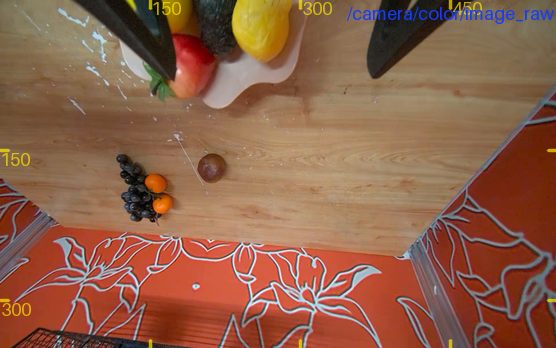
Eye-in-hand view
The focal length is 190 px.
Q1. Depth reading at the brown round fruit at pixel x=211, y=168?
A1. 36.3 cm

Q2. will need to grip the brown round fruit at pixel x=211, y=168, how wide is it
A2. 5.4 cm

